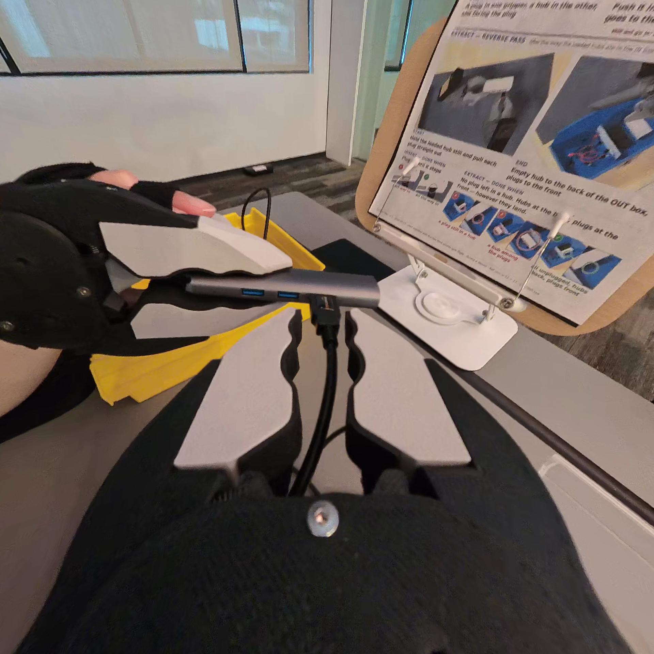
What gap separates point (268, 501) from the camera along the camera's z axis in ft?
0.173

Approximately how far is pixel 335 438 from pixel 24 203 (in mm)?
310

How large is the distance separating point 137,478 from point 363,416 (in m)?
0.054

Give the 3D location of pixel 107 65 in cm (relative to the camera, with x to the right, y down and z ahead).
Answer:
(-152.3, -181.4, 190.4)

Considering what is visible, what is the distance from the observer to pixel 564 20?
24.1 cm

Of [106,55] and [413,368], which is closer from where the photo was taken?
[413,368]

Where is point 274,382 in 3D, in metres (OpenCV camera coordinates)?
(-0.016, 0.017, 0.085)

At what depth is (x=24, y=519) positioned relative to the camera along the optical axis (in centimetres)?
25.7

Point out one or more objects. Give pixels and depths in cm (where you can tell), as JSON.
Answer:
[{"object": "grey USB hub", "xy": [283, 284], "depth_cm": 15.9}, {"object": "black plug", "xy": [323, 311], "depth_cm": 14.3}, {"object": "instruction sheet", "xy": [523, 141], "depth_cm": 27.2}, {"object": "yellow bin", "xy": [198, 360]}]

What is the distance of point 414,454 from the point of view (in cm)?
6.5

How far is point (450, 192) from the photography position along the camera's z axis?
12.83 inches

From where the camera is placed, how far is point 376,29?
2.610 metres

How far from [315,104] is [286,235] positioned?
3.350 meters

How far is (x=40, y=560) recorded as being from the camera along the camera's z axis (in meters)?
0.239

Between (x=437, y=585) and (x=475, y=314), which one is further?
(x=475, y=314)

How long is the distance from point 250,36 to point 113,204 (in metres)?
3.289

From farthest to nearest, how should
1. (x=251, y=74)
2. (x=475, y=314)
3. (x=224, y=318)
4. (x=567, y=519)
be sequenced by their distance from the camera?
1. (x=251, y=74)
2. (x=475, y=314)
3. (x=567, y=519)
4. (x=224, y=318)

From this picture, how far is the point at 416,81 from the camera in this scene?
1.093 feet
